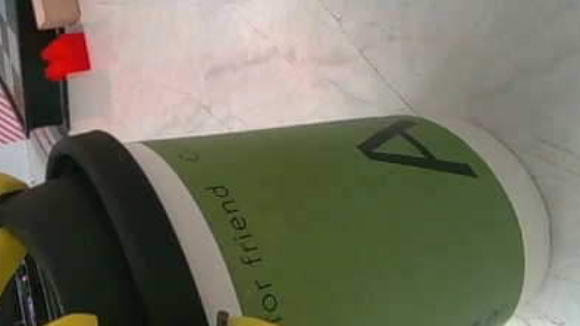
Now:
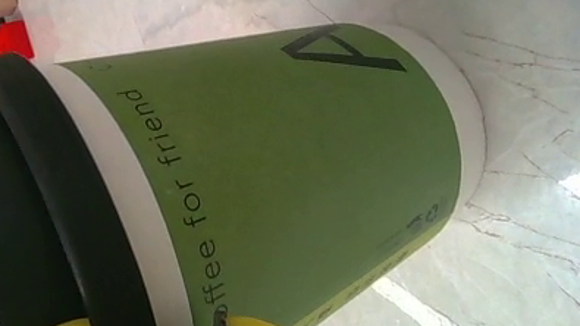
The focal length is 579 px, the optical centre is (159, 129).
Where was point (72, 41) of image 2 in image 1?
[130, 63]
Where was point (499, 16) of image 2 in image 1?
[577, 131]
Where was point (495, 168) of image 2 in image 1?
[556, 272]
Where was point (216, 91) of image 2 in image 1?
[298, 187]
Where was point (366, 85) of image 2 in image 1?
[438, 187]
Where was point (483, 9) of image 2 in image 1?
[561, 120]
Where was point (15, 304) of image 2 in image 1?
on the gripper
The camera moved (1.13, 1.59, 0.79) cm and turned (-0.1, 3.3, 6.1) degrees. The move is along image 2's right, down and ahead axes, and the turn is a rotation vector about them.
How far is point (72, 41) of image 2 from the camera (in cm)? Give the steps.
Same point in image 1: (130, 63)
Lens distortion: small
Corrected for the turn = (130, 63) rotated by (0.1, -3.3, -6.1) degrees = (90, 67)
Disparity in y = 67 − 41 = 26 px
Pixels from centre = 67 − 129 = -62 px
Depth = (focal length × move down − pixels from centre × move ahead) ÷ disparity = (579 × 1.59 − (-62) × 0.79) ÷ 26 = (920.61 − (-48.98)) ÷ 26 = 969.59 ÷ 26 = 37.3 cm
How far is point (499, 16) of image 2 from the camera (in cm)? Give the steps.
Same point in image 1: (577, 131)
Lens distortion: too large to triangulate
Depth ≈ 13.0 cm
